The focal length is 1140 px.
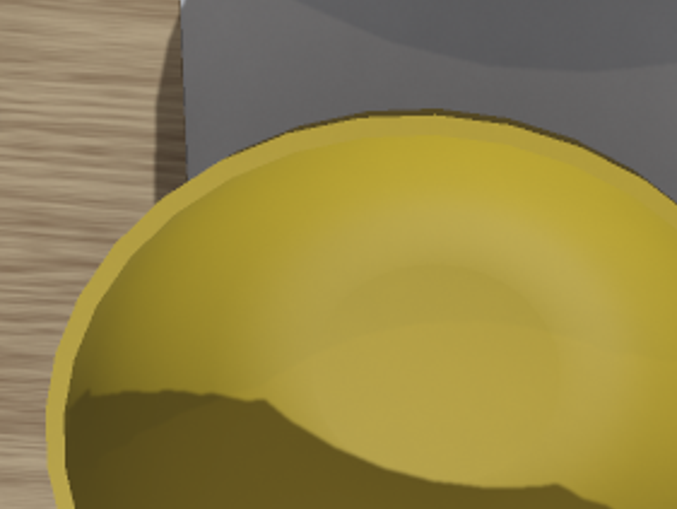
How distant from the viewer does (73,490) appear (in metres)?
0.20

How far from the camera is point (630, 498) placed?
223 mm

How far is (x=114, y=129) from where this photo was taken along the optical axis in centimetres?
22.0

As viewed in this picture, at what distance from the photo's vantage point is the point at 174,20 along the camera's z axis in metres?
0.21

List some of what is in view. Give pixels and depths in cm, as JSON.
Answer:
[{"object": "bowl", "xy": [422, 428], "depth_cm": 23.1}]

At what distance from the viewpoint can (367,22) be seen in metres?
0.21
